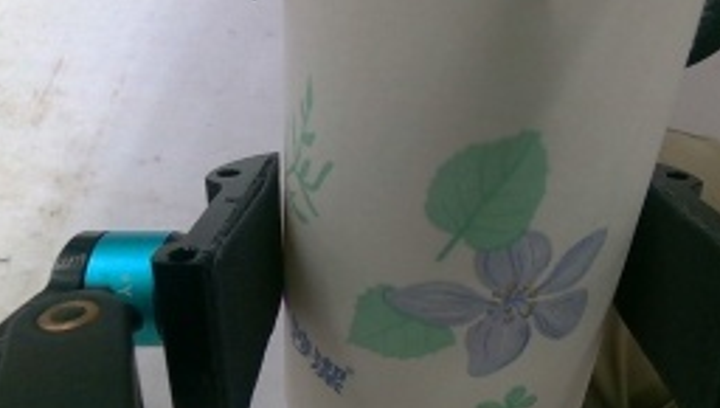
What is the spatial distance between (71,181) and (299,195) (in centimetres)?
14.4

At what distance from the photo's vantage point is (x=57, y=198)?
0.638 ft

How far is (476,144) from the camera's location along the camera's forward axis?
6.4 cm

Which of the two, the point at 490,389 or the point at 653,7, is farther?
the point at 490,389

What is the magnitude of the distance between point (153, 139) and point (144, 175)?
14 mm

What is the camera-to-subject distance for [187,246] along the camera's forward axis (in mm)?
73

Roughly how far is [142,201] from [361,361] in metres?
0.135

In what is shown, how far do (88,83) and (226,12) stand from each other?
0.188ft

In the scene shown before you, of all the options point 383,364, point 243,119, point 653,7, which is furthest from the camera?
point 243,119

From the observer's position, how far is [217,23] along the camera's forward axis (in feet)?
0.769

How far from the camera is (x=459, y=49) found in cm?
5.9

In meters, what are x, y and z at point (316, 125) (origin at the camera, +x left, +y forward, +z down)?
(0.005, 0.072, -0.009)

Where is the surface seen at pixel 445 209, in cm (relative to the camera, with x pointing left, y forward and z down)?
(-1.0, 6.9, 0.1)

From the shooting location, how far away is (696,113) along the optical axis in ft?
3.010

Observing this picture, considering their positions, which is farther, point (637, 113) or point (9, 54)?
point (9, 54)

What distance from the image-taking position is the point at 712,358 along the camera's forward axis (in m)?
0.067

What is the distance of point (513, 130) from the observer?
0.206ft

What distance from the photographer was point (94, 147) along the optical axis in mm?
204

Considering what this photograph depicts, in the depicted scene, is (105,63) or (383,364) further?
(105,63)

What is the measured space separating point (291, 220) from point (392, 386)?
1.04 inches

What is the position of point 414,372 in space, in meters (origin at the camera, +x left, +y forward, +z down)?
(-0.007, 0.081, 0.022)

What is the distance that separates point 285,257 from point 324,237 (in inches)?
0.61

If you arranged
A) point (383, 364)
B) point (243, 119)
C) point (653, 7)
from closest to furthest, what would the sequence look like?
1. point (653, 7)
2. point (383, 364)
3. point (243, 119)
